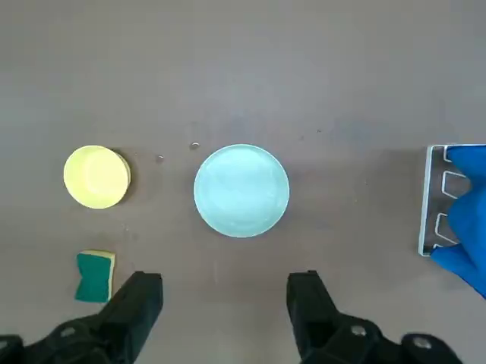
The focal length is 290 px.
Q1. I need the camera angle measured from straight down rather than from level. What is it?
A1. approximately 10 deg

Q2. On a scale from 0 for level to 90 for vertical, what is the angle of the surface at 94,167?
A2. approximately 4 deg

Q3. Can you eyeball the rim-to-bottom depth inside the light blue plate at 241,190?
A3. approximately 1.5 cm

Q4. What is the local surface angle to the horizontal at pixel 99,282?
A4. approximately 2 deg

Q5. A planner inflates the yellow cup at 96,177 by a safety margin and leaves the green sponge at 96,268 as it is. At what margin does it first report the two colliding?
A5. approximately 10.4 cm

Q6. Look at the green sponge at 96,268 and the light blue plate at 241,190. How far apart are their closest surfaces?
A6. approximately 20.3 cm

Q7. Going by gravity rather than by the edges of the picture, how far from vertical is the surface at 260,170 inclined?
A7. approximately 88 deg

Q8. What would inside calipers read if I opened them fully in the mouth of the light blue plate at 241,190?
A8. approximately 17.2 cm

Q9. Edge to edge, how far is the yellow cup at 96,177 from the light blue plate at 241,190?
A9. approximately 11.6 cm

